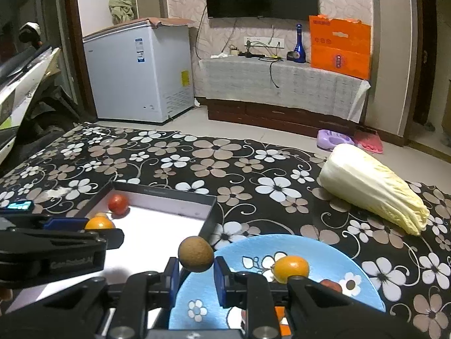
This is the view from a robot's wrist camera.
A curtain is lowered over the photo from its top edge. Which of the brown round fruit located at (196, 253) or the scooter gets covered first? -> the scooter
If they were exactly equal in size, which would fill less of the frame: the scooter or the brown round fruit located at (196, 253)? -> the scooter
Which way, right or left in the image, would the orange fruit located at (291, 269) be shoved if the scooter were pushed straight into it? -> right
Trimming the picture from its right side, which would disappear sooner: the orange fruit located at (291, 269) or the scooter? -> the orange fruit
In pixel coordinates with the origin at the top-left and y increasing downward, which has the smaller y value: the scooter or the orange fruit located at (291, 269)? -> the scooter
